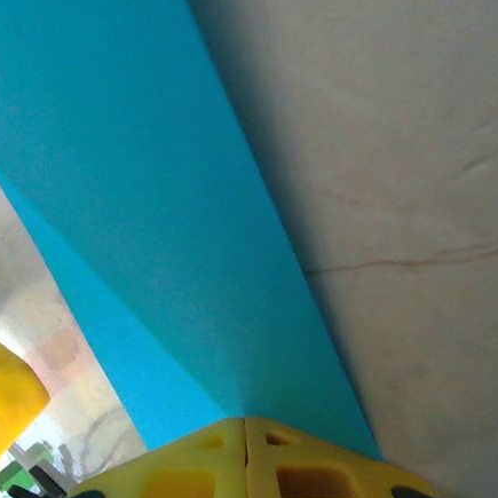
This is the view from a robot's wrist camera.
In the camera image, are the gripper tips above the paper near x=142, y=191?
no
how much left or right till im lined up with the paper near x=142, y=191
1.7 centimeters to the left
